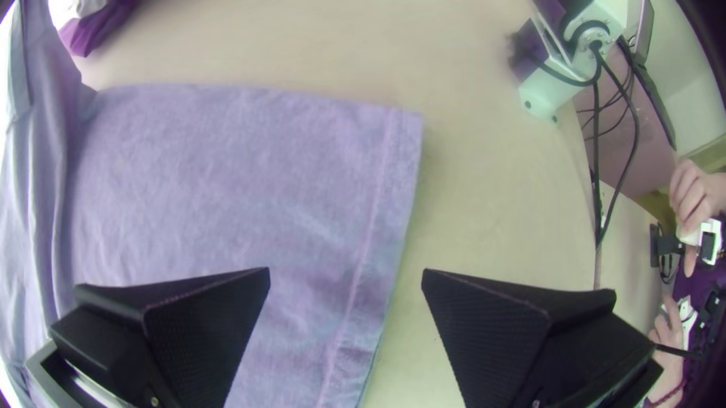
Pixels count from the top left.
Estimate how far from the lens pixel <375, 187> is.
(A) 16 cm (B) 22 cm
A

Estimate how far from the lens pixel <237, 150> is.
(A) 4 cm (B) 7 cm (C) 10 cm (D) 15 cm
D

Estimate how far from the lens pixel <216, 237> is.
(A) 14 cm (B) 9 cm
A

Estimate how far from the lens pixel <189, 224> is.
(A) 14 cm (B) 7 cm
A

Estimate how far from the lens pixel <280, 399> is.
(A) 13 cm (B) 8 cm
A

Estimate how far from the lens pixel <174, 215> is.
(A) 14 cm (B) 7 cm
A

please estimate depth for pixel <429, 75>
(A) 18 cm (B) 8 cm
A

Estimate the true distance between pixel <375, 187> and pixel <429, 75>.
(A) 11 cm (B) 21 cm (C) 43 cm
A

